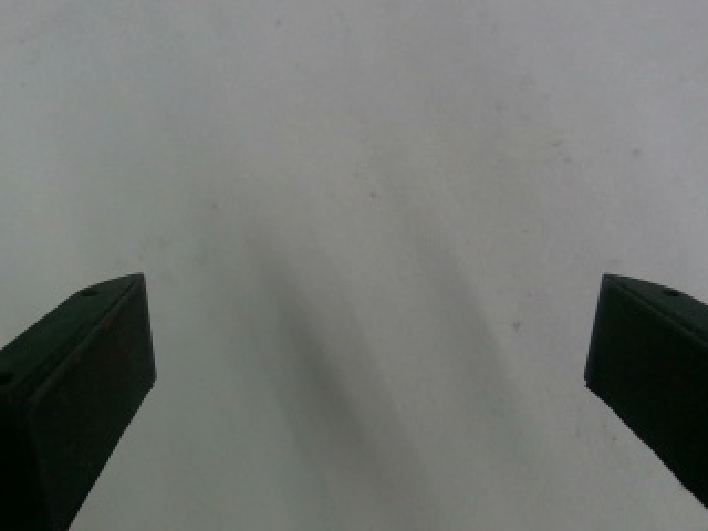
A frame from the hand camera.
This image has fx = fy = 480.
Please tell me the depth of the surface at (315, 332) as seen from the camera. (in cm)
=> 14.9 cm
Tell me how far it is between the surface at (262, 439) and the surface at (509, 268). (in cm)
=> 9.2 cm
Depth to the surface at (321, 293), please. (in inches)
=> 5.9 in
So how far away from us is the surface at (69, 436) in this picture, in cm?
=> 6.3 cm
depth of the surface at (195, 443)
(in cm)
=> 14.7 cm
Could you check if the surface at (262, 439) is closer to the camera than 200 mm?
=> yes
